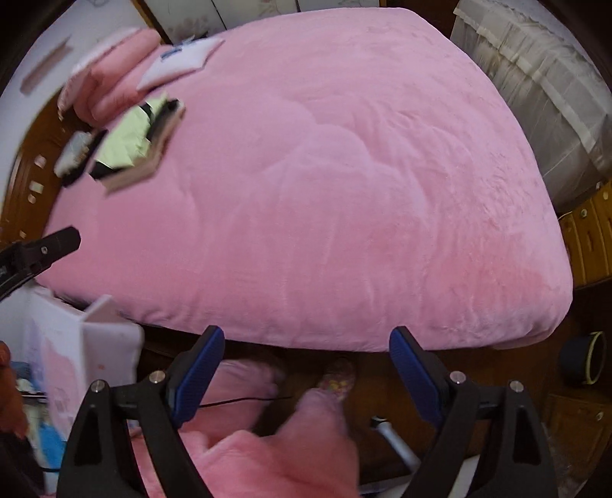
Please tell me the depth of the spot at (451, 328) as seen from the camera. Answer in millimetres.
299 mm
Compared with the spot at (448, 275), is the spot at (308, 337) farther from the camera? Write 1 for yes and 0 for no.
1
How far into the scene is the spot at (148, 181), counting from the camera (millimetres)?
498 mm
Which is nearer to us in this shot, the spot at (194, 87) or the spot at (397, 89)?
the spot at (397, 89)
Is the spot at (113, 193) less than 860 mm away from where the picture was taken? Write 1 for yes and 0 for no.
1
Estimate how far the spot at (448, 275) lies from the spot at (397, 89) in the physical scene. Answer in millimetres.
439 mm
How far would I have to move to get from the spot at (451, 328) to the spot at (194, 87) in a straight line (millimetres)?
1035 mm
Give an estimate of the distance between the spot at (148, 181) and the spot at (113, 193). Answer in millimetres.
195 mm
